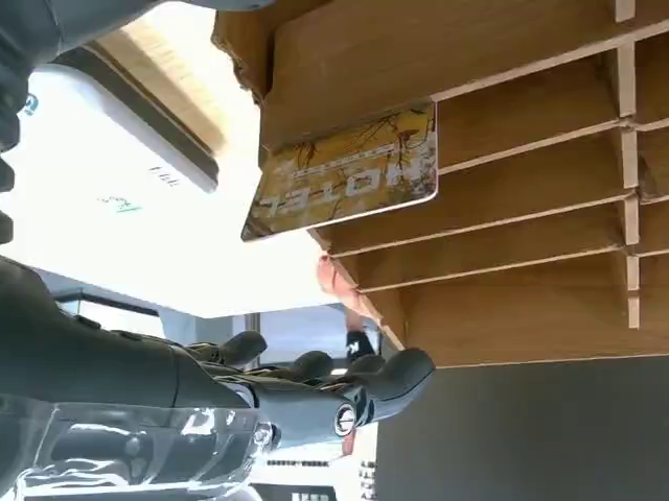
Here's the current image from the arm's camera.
Now determine: the spot at pixel (619, 30) or the spot at pixel (423, 328), which is farther from the camera?
spot at pixel (423, 328)
Distance of the spot at pixel (577, 288) from the lens in millimetres? Digits only.
208
does the camera sit more than 300 mm from the spot at pixel (655, 184)
Answer yes or no.
No.
am i right that the spot at pixel (425, 324) is further from camera than the spot at pixel (378, 269)
Answer yes or no.
Yes.
Between the spot at pixel (577, 288) and the spot at pixel (378, 269), what's the distance in millimetres? Digits only.
92
Can you estimate how far the spot at pixel (619, 30) is from the spot at pixel (423, 328) in millimetres? Digits only.
156
